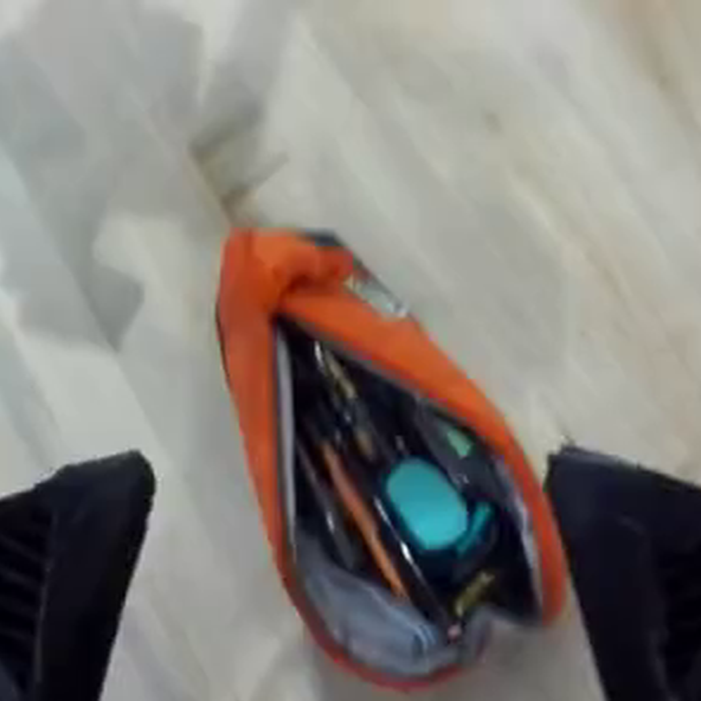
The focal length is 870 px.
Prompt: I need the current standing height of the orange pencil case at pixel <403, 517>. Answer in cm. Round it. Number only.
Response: 10

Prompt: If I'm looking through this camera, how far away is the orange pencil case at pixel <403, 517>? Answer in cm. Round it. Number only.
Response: 40

